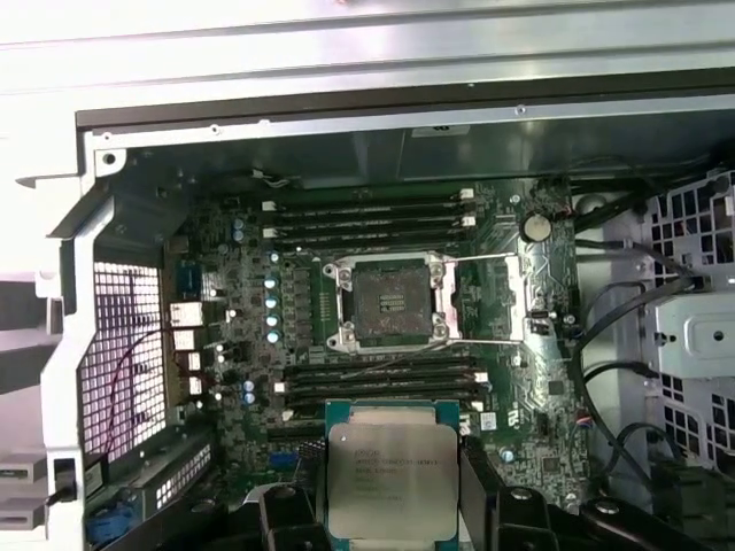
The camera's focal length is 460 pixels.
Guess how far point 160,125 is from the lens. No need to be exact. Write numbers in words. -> Twenty-one centimetres.
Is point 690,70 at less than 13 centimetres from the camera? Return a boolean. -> False
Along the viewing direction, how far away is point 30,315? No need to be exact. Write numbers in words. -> Thirty-six centimetres.
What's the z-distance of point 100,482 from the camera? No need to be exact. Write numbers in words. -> Twenty-two centimetres.
